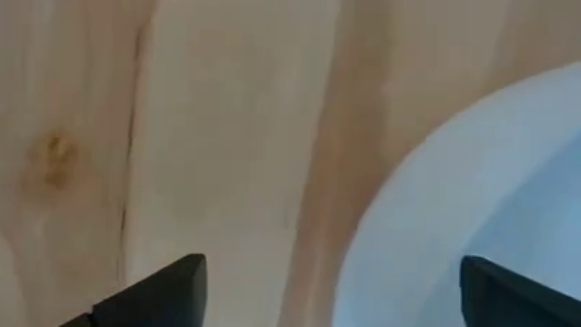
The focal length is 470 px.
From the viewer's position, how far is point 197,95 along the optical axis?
0.375ft

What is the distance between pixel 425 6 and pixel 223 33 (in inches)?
2.09

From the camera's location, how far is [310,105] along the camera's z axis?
12.2cm

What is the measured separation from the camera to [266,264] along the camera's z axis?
13.1 cm

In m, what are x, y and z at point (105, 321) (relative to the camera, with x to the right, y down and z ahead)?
(-0.028, 0.024, 0.069)

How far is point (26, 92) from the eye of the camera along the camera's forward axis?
0.343ft

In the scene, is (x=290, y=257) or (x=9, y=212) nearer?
(x=9, y=212)

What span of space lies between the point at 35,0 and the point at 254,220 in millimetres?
72

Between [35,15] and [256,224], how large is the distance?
71 mm

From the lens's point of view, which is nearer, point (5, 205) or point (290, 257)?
point (5, 205)

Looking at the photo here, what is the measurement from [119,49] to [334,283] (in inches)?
3.43

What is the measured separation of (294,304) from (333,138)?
0.051 meters

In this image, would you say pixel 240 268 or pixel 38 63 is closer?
pixel 38 63

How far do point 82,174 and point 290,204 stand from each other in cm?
5.3

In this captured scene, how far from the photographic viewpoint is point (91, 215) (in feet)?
0.378

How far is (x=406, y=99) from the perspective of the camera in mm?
129

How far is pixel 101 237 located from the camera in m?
0.117

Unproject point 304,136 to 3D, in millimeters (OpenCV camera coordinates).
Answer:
(4, -7, 124)

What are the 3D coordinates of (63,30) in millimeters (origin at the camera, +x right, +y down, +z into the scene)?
(-50, -29, 103)

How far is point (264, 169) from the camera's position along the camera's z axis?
0.123 m

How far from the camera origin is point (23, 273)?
0.377ft
